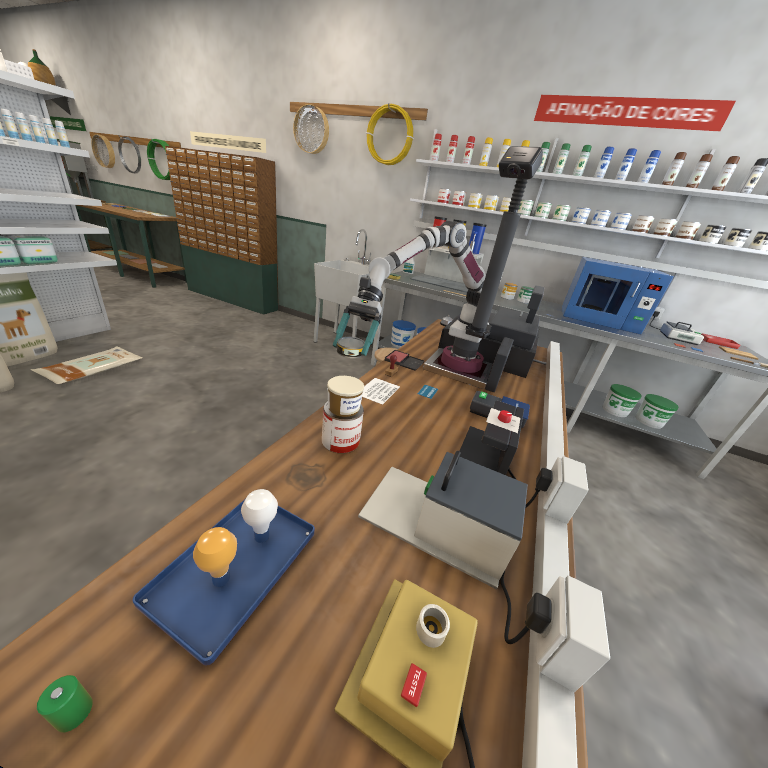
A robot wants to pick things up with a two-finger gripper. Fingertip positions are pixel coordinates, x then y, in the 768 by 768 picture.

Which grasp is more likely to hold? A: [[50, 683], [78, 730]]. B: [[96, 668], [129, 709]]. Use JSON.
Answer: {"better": "A", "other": "misses"}

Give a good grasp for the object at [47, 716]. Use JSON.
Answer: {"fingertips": [[34, 734], [94, 676]]}

